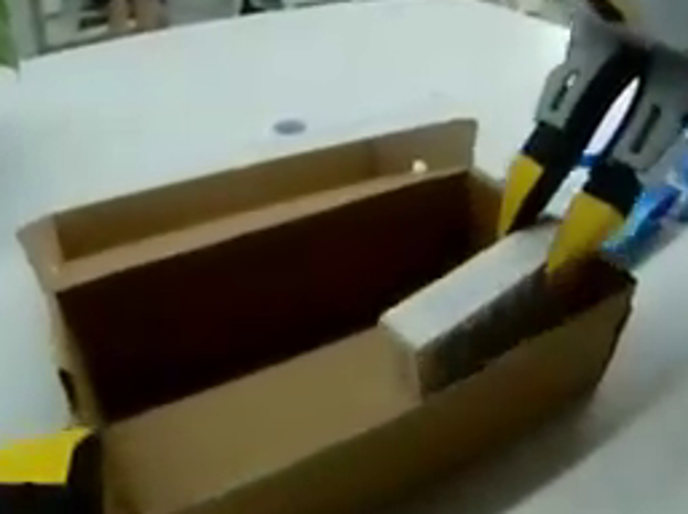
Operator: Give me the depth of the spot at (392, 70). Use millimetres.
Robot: 812
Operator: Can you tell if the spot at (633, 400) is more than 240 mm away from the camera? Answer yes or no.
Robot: Yes.
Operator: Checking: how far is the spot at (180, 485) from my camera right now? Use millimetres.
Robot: 290
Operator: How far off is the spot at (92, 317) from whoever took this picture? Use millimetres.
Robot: 305
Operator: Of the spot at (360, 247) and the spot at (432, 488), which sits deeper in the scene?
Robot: spot at (360, 247)
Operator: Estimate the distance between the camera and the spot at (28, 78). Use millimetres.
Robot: 851
